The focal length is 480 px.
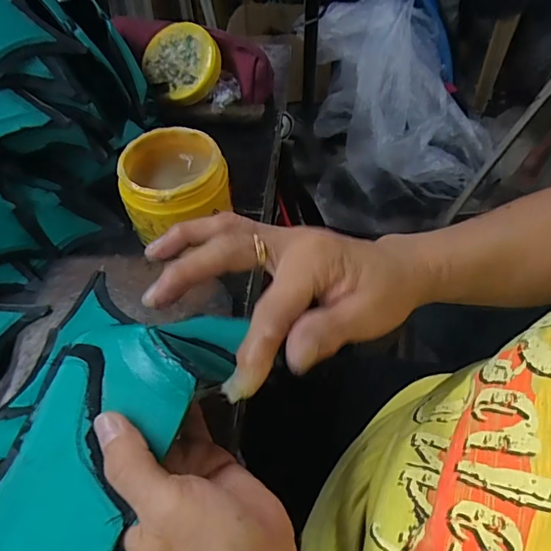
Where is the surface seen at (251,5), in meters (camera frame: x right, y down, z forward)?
(-0.090, -1.015, 1.794)

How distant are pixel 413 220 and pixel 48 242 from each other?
1.074 metres

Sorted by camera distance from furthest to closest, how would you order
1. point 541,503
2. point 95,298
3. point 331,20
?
point 331,20
point 95,298
point 541,503

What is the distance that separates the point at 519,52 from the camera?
1.494m

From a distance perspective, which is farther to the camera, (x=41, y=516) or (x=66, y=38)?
(x=66, y=38)

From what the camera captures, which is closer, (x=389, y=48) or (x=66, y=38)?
(x=66, y=38)

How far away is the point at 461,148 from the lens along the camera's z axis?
142.2 cm

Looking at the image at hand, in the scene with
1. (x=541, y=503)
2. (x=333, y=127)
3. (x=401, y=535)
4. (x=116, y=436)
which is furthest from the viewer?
(x=333, y=127)

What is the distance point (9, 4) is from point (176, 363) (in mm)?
340

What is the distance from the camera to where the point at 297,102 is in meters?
1.674

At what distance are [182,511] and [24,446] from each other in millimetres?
99

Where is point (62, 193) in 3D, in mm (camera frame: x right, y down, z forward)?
(-201, -77, 450)

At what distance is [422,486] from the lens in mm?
269

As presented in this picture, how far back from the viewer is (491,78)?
5.212ft

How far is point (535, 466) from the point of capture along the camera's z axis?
19.9 cm

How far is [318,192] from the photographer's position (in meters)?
1.470

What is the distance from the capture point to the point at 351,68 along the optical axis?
1.560 metres

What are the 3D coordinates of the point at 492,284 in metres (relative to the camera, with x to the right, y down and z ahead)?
(0.145, 0.006, 0.318)

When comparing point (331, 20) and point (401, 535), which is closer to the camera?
point (401, 535)

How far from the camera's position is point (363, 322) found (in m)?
0.245

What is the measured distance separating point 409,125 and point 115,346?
1369 millimetres

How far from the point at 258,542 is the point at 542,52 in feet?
5.662

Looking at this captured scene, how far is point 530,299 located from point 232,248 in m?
0.228
